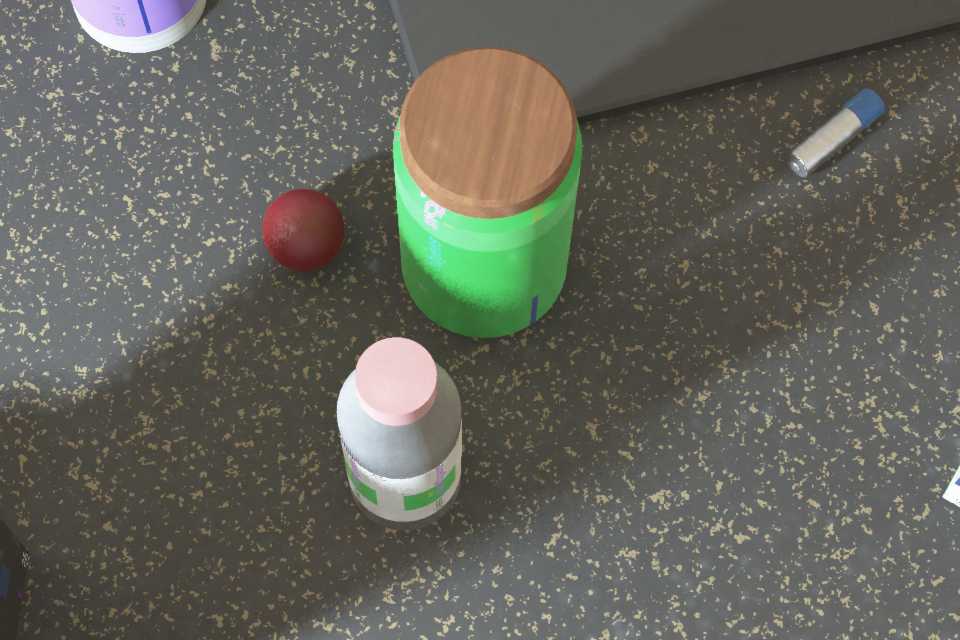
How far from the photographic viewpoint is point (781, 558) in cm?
83.5

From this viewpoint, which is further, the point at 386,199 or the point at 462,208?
the point at 386,199

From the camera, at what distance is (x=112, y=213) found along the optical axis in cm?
88.8

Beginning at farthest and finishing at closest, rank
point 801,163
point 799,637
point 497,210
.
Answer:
point 801,163, point 799,637, point 497,210

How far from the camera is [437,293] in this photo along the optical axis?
830mm

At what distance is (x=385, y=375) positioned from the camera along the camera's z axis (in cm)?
72.3

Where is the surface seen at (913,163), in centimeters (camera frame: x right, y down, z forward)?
(19.7, -7.1, 90.1)

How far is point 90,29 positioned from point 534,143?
0.268m

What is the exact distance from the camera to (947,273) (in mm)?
882

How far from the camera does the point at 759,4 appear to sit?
0.916 metres

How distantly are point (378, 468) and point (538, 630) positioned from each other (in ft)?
0.387

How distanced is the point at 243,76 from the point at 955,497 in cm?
37.1

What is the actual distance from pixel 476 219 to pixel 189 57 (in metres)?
0.227

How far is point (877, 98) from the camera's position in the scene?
0.897m

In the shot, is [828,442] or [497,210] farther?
[828,442]

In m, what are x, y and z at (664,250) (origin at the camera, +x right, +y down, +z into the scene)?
(0.083, -0.031, 0.885)

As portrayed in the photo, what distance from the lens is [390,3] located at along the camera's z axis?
0.925 metres
